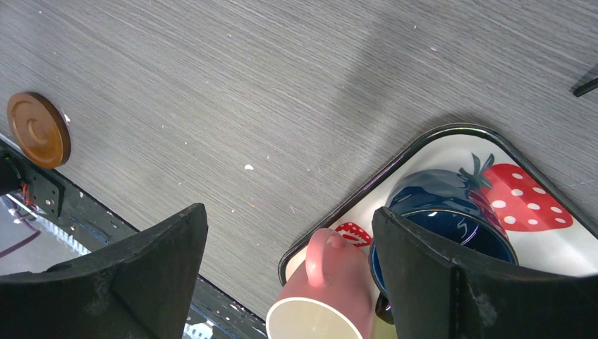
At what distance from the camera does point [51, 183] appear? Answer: 46.1 centimeters.
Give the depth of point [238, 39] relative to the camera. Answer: 28.6 centimeters.
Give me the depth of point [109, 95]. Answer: 36.8 centimeters.
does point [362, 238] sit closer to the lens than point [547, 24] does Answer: No.
